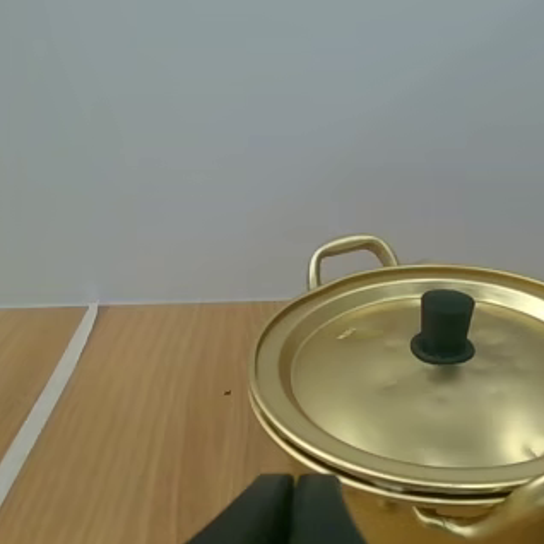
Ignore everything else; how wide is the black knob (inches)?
0.8

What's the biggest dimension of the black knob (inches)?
1.2

